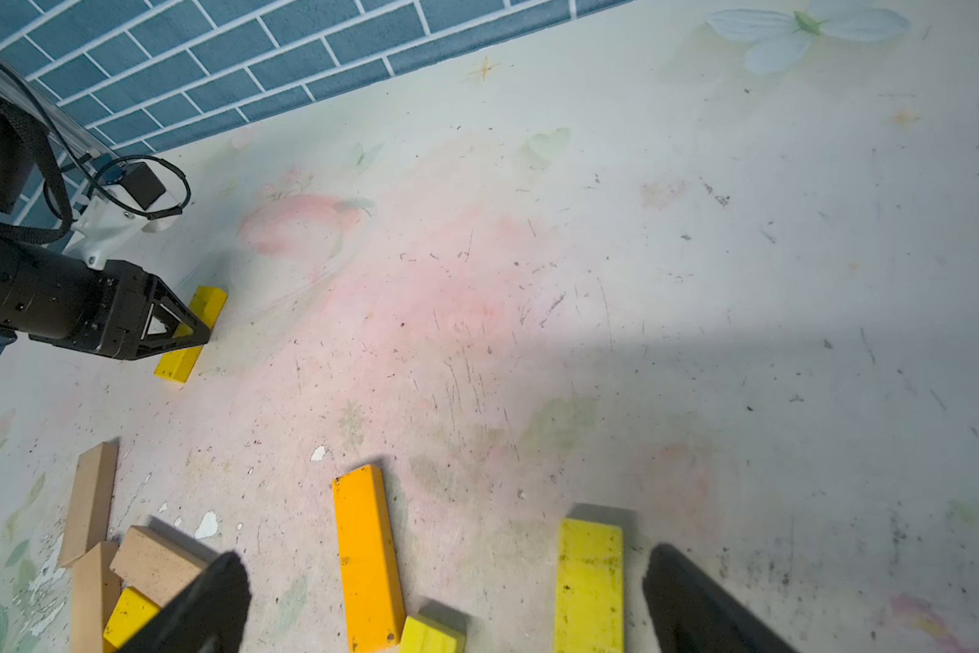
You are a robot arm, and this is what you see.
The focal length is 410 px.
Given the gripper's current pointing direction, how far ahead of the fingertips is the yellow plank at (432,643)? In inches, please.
2 inches
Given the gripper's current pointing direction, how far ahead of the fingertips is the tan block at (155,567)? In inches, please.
5 inches
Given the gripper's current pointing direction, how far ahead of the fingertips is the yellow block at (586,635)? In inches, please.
2 inches
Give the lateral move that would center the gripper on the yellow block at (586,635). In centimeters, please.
7 centimeters to the right
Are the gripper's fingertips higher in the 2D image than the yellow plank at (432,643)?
yes
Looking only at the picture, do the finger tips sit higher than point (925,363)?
no
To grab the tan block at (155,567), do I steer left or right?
left
